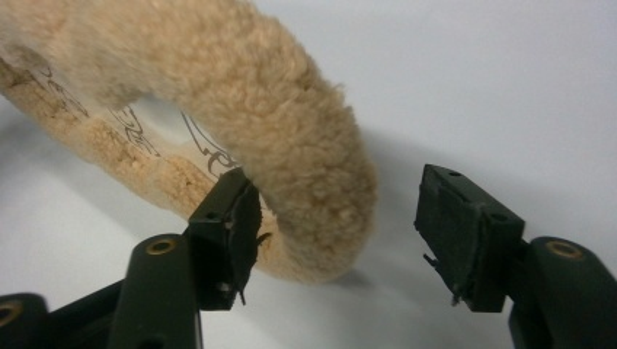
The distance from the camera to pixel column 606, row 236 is 13.5 centimetres.
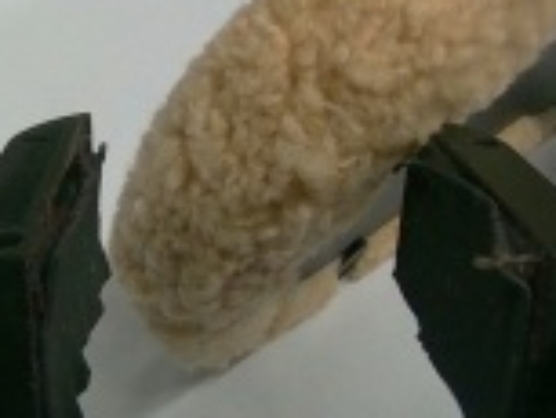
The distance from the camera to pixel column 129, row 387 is 18.1 centimetres.
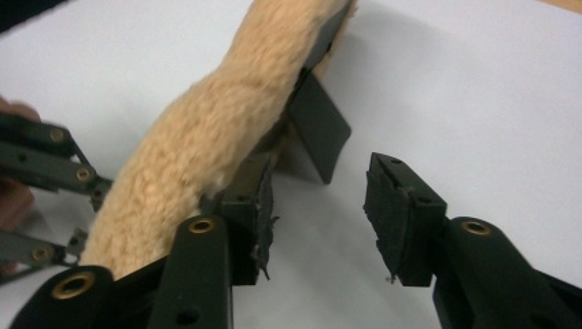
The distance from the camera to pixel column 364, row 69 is 26.5 centimetres.
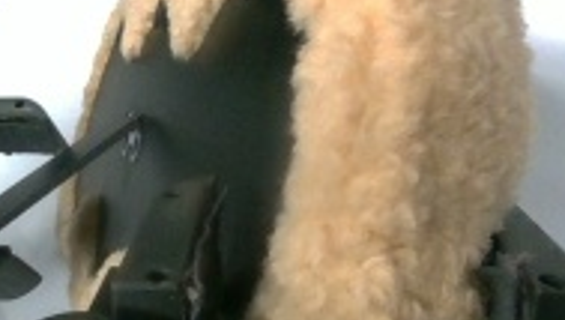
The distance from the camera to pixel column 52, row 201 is 35.9 centimetres.
